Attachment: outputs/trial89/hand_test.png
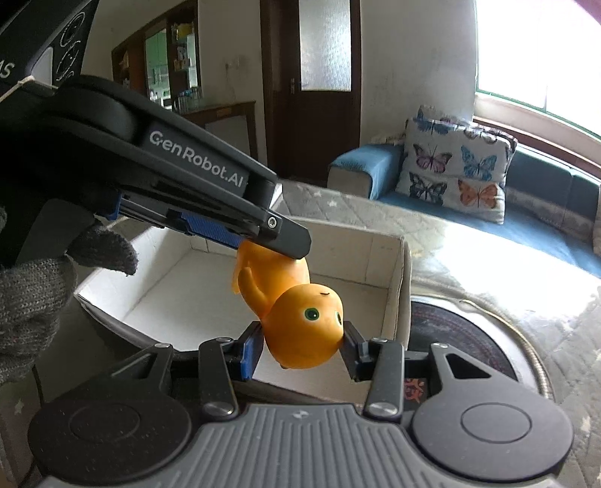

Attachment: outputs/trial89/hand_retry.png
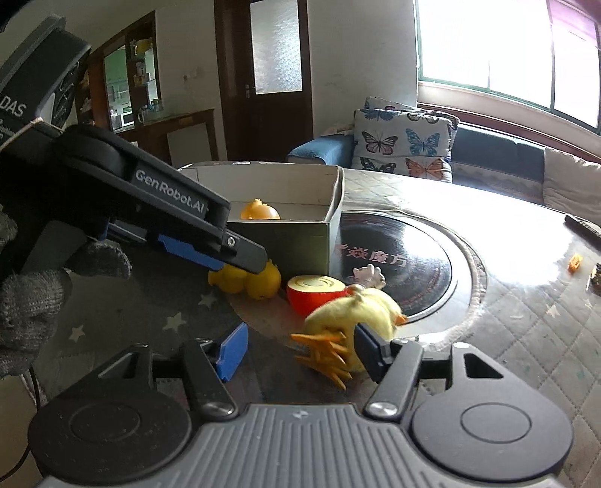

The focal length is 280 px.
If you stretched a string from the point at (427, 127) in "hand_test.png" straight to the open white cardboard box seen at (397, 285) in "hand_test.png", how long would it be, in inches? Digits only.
54.6
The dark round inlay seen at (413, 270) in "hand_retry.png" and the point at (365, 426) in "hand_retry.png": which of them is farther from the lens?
dark round inlay seen at (413, 270) in "hand_retry.png"
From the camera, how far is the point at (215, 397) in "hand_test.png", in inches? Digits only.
2.4
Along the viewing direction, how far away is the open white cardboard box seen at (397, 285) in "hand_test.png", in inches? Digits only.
8.7
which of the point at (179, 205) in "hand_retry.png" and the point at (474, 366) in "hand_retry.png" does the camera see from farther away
point at (179, 205) in "hand_retry.png"
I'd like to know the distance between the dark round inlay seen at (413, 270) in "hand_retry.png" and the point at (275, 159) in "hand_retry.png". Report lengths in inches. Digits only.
90.0
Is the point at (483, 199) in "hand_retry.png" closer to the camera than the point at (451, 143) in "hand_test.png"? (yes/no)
yes
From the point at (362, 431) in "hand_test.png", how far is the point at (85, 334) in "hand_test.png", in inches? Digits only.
12.9
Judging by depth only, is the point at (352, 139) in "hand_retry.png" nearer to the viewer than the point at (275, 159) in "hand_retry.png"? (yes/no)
yes
